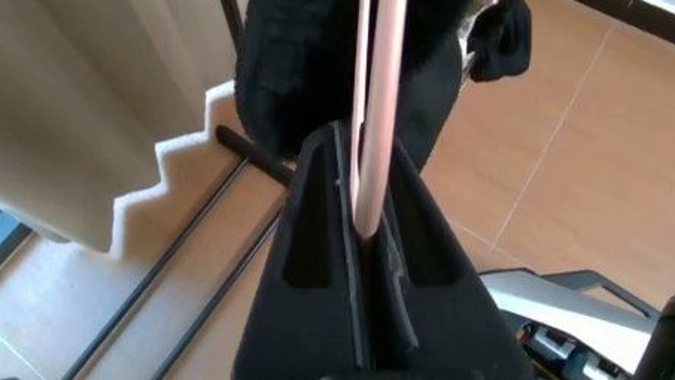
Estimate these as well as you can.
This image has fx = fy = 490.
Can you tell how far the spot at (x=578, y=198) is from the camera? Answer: About 1.249 meters.
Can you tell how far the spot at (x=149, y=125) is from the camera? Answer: About 1.179 meters.
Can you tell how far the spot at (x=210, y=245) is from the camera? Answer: About 1.210 meters.
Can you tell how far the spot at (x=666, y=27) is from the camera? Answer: About 1.401 meters.
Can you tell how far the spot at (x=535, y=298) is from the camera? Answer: About 0.918 meters.
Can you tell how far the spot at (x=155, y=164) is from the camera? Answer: About 1.218 meters.
